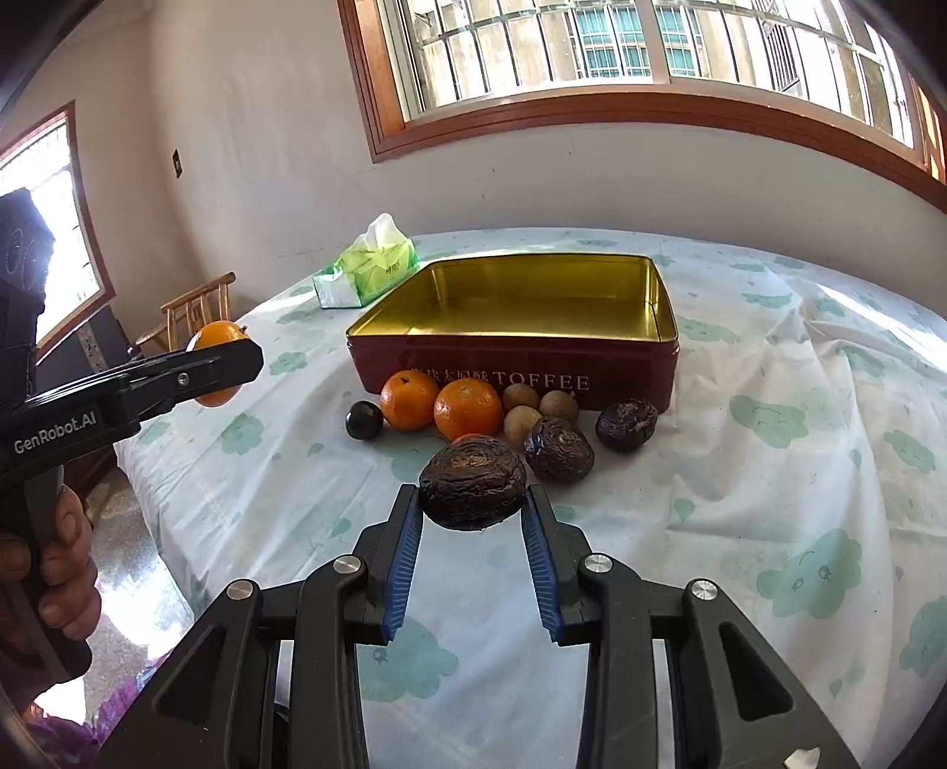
Which way should the orange at x=218, y=336 slide to reach the nearer side edge of the photo, left or right?
left
With the photo rotated by two full turns, is the dark wrinkled fruit at x=471, y=485 to the right or left of the orange at x=218, y=336?
right
